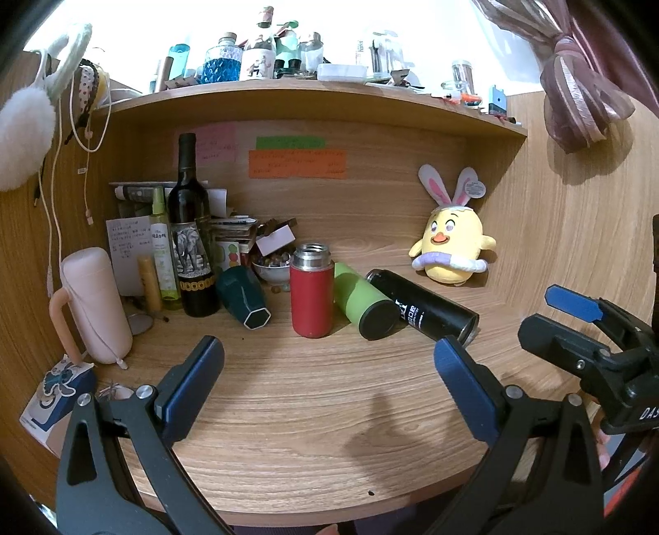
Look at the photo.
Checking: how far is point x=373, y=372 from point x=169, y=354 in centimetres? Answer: 28.1 centimetres
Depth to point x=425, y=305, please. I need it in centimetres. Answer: 35.2 centimetres
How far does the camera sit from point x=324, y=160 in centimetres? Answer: 51.9 centimetres
